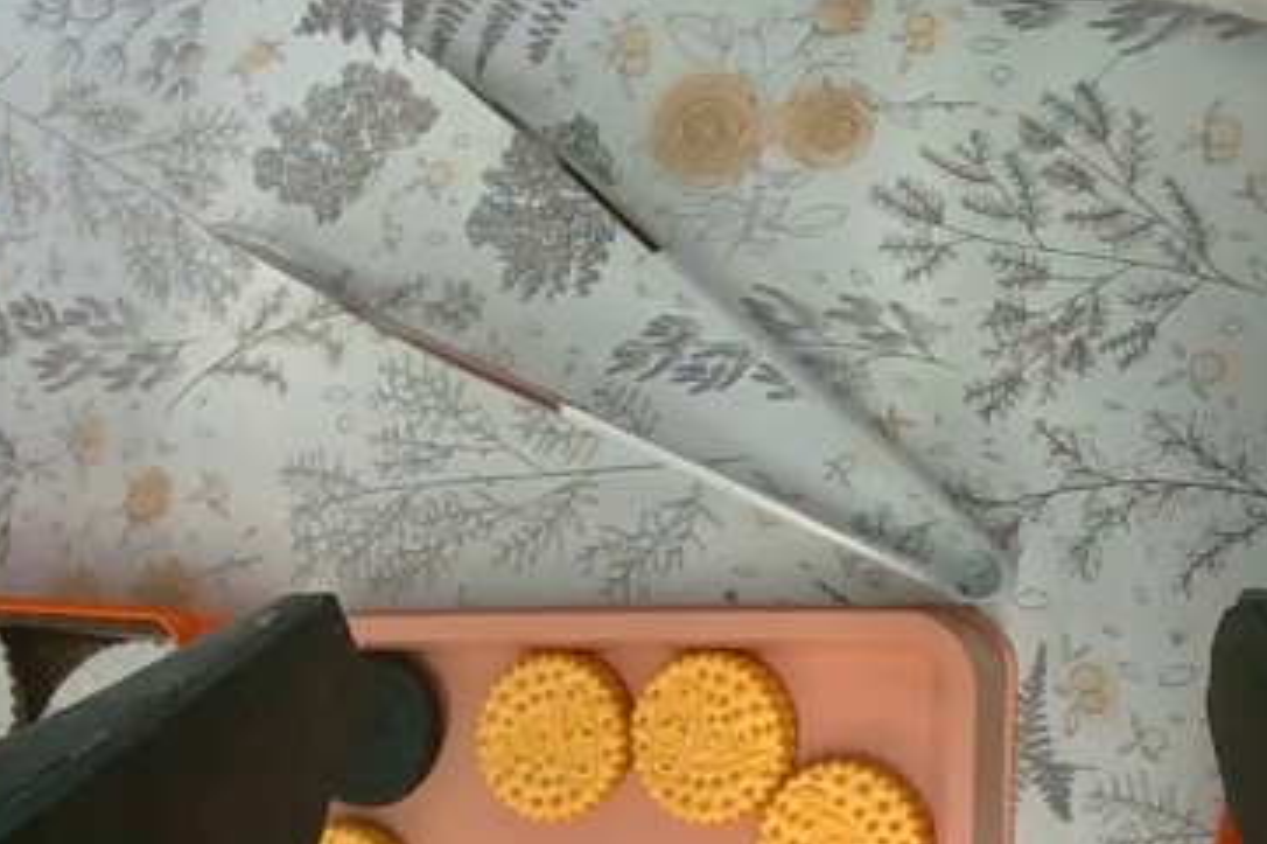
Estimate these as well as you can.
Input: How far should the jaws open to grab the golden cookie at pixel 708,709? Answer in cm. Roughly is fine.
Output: 5
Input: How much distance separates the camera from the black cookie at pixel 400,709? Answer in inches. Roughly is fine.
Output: 18
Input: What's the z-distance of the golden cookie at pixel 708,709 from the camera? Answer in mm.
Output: 427
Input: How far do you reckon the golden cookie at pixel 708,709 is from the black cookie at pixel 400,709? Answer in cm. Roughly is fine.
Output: 10
